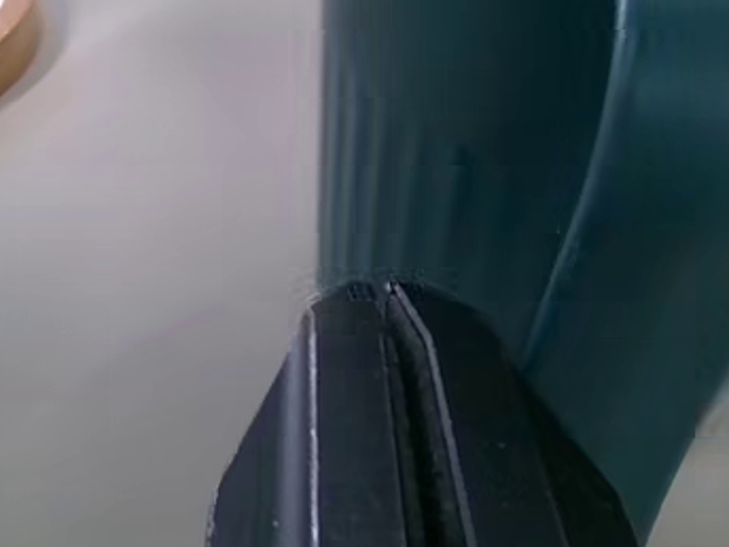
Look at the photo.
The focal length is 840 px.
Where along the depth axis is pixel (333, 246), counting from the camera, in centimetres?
About 12.9 centimetres.
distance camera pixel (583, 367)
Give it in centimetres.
About 7.9 centimetres.
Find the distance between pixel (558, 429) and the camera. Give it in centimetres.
About 6.8 centimetres.
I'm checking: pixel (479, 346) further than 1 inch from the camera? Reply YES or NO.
YES.
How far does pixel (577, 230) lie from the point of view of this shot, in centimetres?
About 7.3 centimetres.
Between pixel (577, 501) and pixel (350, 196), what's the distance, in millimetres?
About 61 millimetres.
